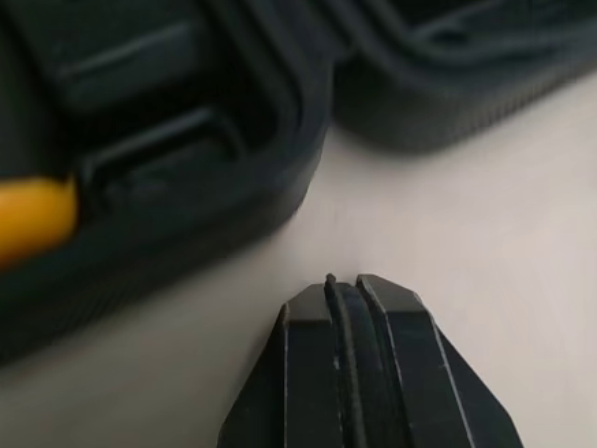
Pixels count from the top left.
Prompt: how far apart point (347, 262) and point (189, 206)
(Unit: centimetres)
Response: About 3.7 cm.

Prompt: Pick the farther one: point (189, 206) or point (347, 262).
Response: Point (347, 262).

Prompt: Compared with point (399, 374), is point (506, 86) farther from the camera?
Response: Yep.

